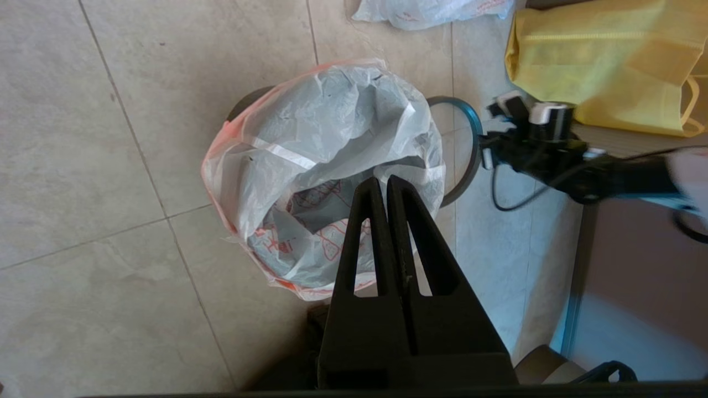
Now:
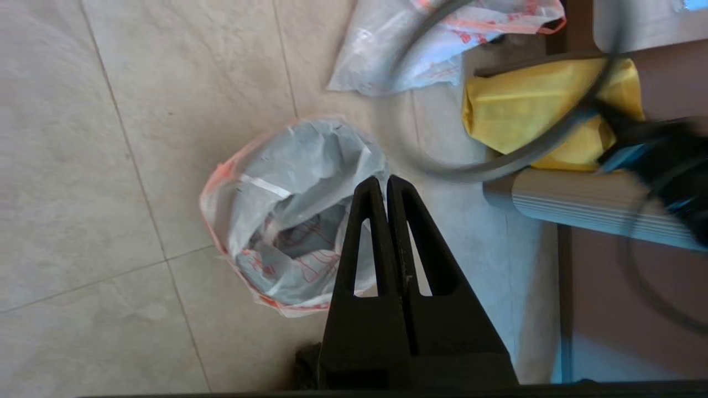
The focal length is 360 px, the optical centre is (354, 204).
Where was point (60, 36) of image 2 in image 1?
out of view
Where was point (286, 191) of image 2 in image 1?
[310, 161]
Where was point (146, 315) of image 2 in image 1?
[148, 276]
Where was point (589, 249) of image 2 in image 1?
[618, 211]
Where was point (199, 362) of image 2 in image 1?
[206, 322]
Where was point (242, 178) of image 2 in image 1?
[255, 143]
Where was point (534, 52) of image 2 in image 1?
out of view
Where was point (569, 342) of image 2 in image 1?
[579, 300]
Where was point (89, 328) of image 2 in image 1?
[86, 289]
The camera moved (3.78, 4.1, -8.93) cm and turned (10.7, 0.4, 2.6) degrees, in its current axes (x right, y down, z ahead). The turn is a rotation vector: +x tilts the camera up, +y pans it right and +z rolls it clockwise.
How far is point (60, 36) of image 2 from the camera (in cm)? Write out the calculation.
In image 1: out of view, so can't triangulate
Estimated depth: about 54.4 cm
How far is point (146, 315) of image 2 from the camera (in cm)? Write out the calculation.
In image 1: (148, 276)
Lens distortion: small
With the camera's turn undone = (148, 276) rotated by (-10.7, -0.4, -2.6) degrees = (137, 360)
Parallax in y = 360 - 315 = 45 px
Pixels from centre = 360 - 204 = 156 px
Depth = (focal length * move down - pixels from centre * move ahead) / parallax = (360 * 4.1 - 156 * (-8.93)) / 45 = (1476 - (-1393.08)) / 45 = 2869.08 / 45 = 63.8 cm
